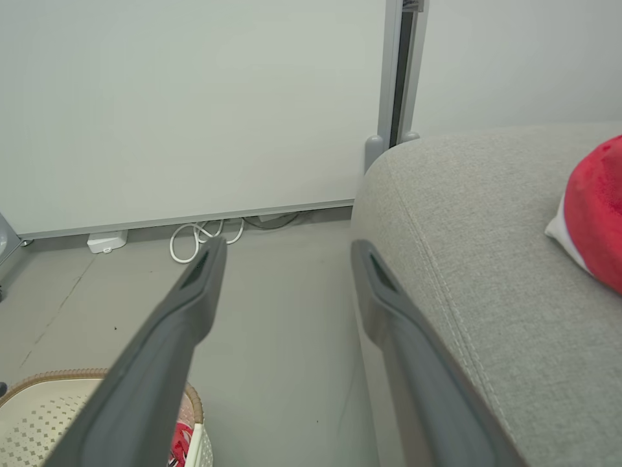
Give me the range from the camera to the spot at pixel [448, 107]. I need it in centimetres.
~68.0 cm.

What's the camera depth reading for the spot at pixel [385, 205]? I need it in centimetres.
~36.6 cm.

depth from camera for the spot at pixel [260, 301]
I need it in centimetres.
~66.9 cm.

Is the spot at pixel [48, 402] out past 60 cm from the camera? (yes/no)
No.

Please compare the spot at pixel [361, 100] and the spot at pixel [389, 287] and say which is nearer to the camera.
The spot at pixel [389, 287].

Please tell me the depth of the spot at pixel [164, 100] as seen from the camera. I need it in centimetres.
~60.9 cm.

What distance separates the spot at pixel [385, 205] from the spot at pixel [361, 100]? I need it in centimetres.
~37.6 cm.

